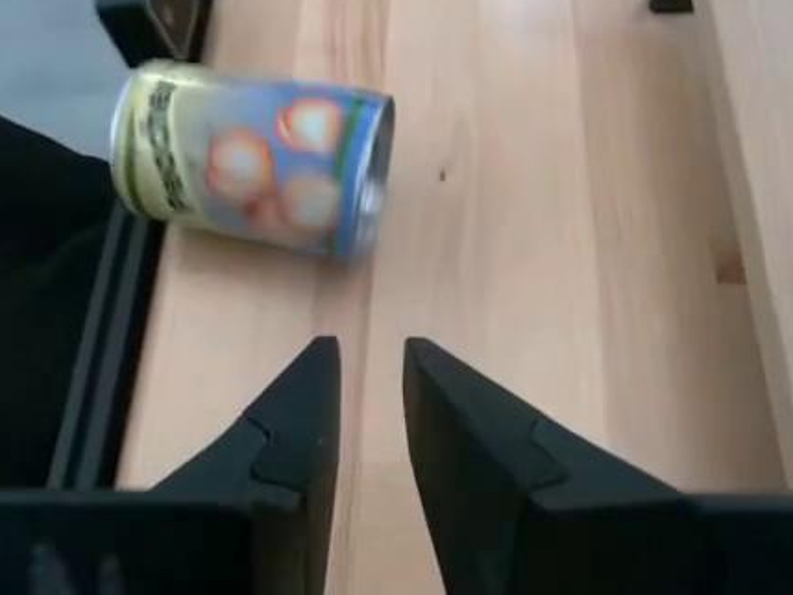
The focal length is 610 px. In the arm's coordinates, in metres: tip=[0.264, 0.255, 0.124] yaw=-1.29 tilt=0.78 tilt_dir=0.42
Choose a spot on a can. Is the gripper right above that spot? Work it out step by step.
Can: at (252, 159)
Where the gripper would land: (397, 448)
Gap right in the image ≈ -0.048 m
Gap up in the image ≈ 0.098 m
Image right, in the arm's axes = (cos(yaw), sin(yaw)) = (cos(-1.29), sin(-1.29)) = (0.277, -0.961)
Image up, in the arm's axes = (-sin(yaw), cos(yaw)) = (0.961, 0.277)
Move = gap right × image right + gap up × image up = -0.048 × (0.277, -0.961) + 0.098 × (0.961, 0.277) = (0.081, 0.073) m
Goal = tip + move = (0.264, 0.255) + (0.081, 0.073) = (0.345, 0.328) m
Distance to move = √(0.081² + 0.073²) = 0.109 m
Lined up (within 0.02 m)? 0.109 ≥ 0.02, so no
